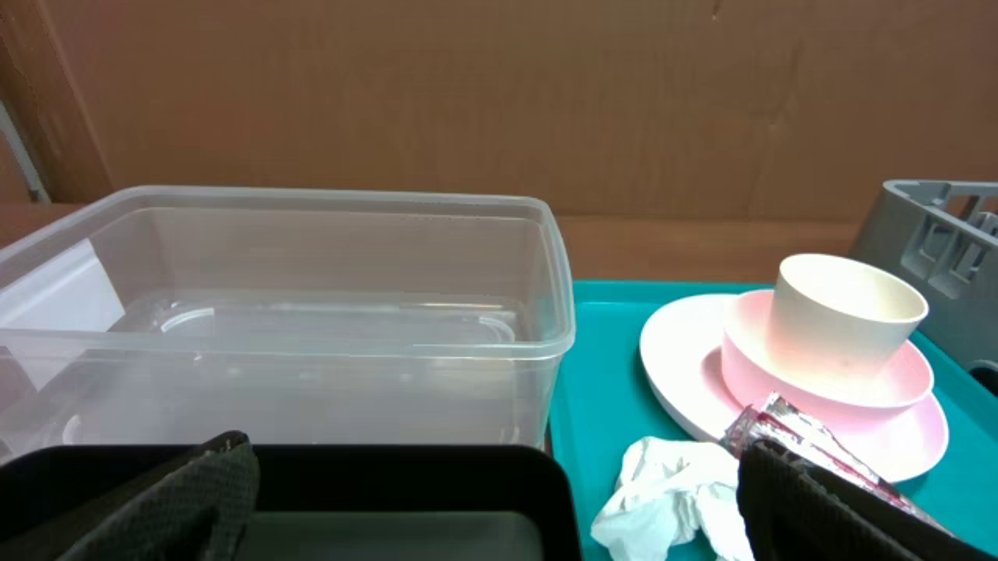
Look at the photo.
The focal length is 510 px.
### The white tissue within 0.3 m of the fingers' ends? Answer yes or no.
Yes

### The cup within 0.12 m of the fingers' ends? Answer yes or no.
No

